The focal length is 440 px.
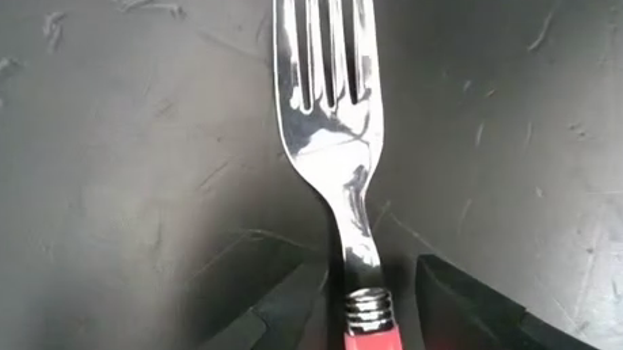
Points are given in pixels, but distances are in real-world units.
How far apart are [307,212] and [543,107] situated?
0.232ft

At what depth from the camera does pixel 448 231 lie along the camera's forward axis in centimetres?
11.1

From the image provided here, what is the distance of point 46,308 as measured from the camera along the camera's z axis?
0.320 feet

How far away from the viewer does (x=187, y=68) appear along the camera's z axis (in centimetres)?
10.7

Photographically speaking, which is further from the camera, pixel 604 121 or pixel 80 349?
pixel 604 121

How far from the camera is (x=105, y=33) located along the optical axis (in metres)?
0.106

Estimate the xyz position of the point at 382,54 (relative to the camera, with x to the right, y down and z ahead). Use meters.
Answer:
(0.018, -0.031, 0.114)

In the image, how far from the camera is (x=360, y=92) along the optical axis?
0.360ft

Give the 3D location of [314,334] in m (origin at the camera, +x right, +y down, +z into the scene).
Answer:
(0.000, 0.028, 0.077)

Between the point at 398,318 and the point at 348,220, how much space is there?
28 mm

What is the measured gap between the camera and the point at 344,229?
103 millimetres

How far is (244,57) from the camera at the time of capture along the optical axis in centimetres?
10.9

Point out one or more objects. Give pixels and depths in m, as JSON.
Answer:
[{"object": "pink-handled fork", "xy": [346, 179], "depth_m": 0.106}]

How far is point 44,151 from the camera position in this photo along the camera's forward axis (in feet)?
0.332

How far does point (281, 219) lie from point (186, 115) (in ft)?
0.109

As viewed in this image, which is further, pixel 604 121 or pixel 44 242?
pixel 604 121

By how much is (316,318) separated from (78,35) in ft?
0.277
